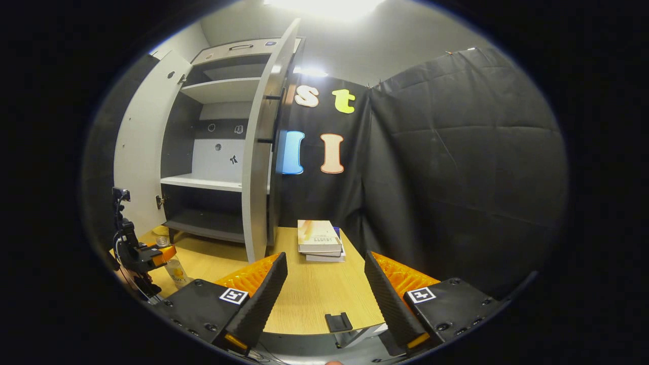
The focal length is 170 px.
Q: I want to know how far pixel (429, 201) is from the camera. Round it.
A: 67 cm
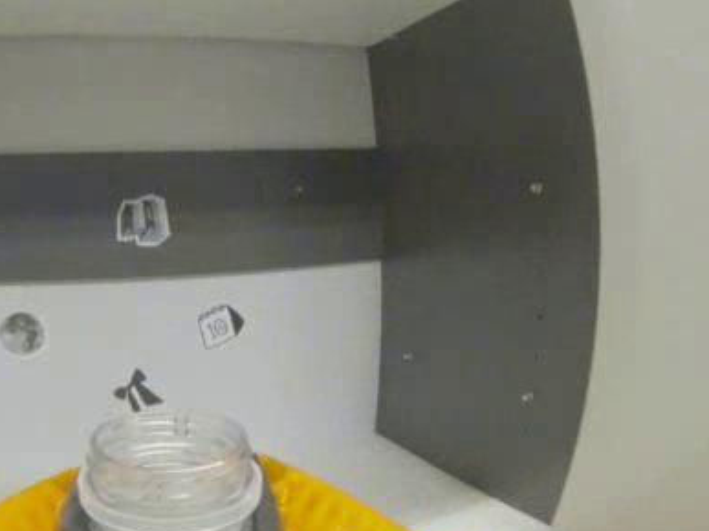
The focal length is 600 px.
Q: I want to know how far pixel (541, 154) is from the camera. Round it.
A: 39 cm
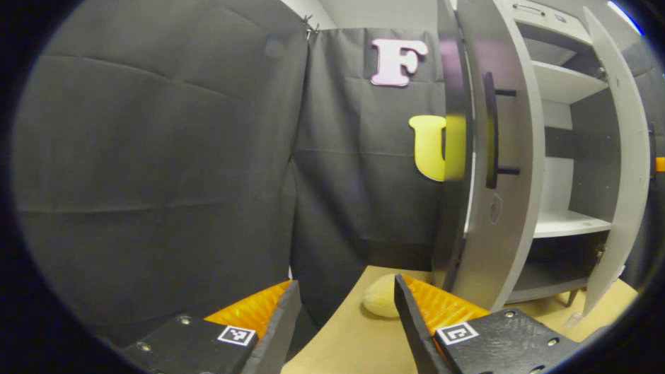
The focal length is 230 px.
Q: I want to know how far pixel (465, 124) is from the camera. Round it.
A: 38 cm
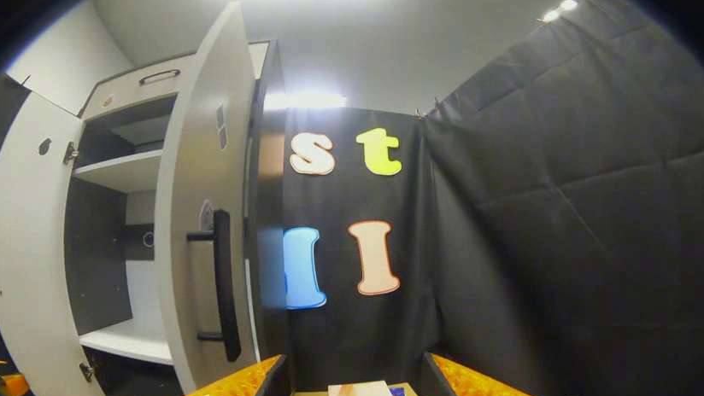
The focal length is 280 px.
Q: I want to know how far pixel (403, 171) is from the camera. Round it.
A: 121 cm
